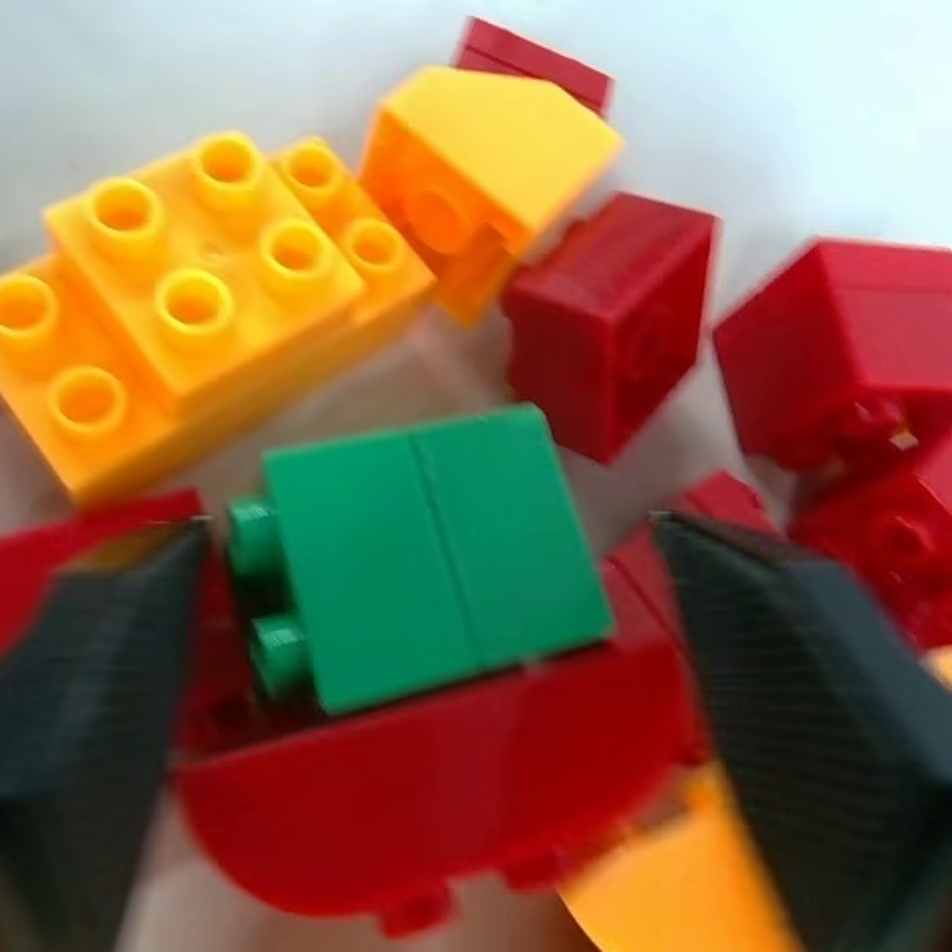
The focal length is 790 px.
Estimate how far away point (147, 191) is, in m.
0.101
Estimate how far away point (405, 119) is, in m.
0.118
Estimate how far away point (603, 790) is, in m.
0.092
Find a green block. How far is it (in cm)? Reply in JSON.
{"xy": [421, 552], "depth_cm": 9.6}
